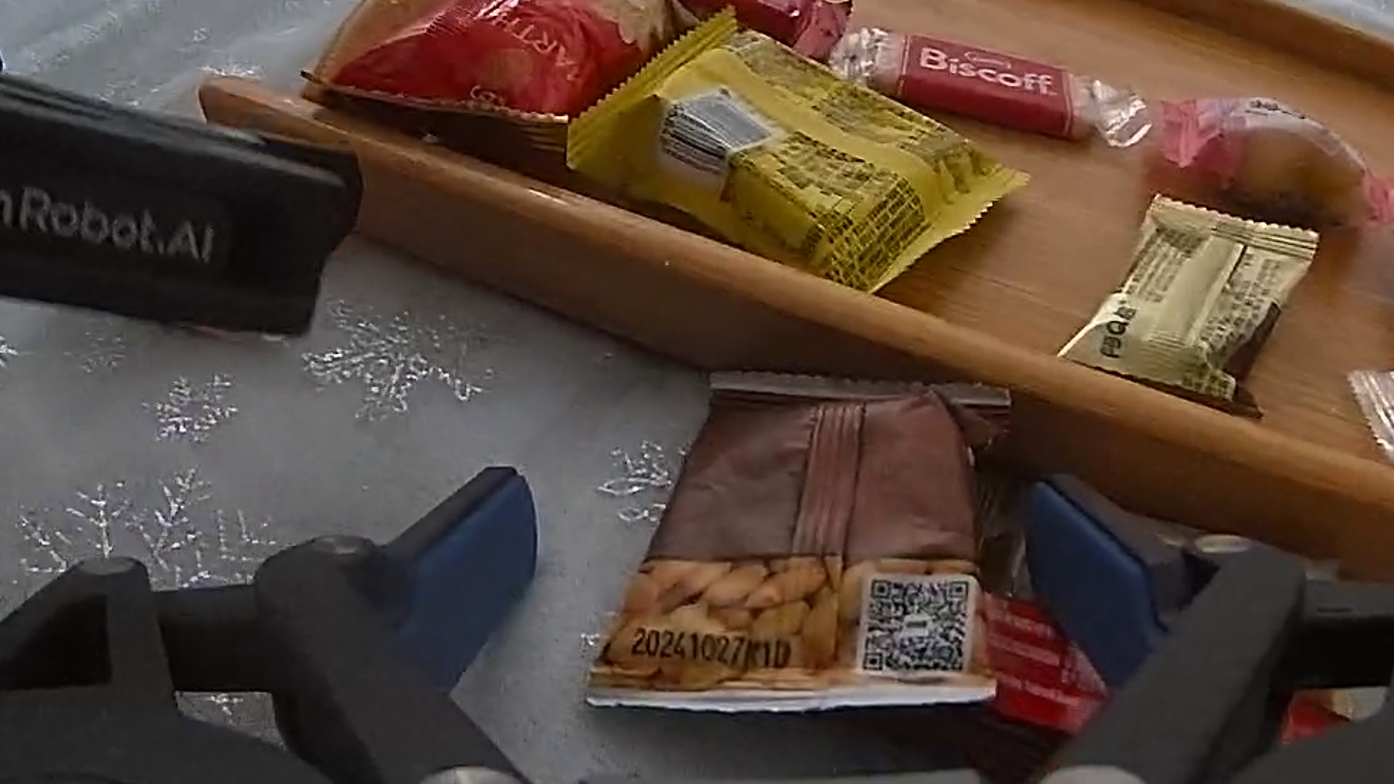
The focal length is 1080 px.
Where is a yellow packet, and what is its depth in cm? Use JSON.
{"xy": [729, 129], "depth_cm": 21.8}
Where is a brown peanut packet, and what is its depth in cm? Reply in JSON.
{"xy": [809, 569], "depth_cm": 14.2}
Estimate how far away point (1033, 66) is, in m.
0.295
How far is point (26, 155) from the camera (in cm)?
9.1
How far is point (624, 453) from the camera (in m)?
0.180
